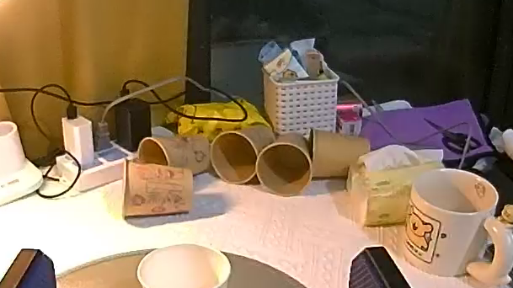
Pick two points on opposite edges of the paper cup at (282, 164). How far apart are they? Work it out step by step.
True span ≈ 7.5 cm
Edges: (258, 164), (312, 164)
Apparent span = 312 - 258 = 54 px
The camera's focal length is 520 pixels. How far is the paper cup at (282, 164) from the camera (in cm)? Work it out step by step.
Distance from the camera = focal length * true span / apparent span = 520 * 7.5 / 54 = 72.2 cm
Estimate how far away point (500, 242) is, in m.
0.431
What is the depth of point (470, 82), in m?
1.232
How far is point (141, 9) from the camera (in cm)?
70.2
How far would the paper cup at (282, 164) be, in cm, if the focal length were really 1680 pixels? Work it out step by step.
Distance from the camera = focal length * true span / apparent span = 1680 * 7.5 / 54 = 233.3 cm
